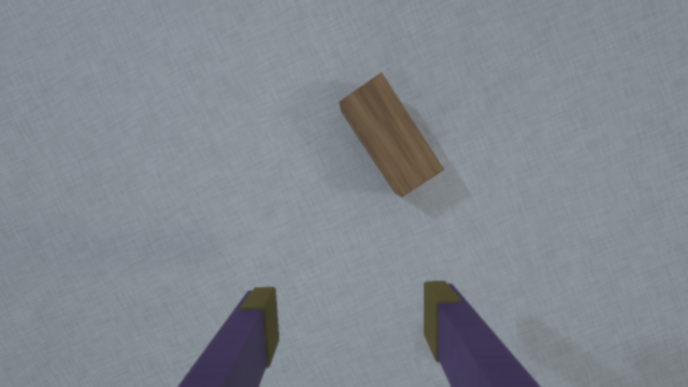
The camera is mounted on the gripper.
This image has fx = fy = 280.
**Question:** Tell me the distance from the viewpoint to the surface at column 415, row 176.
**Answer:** The surface at column 415, row 176 sits about 17.7 centimeters away.

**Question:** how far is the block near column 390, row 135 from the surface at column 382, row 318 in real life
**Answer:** Estimated: 14.2 centimeters.

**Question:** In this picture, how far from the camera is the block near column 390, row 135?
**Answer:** Its depth is about 17.5 centimeters.

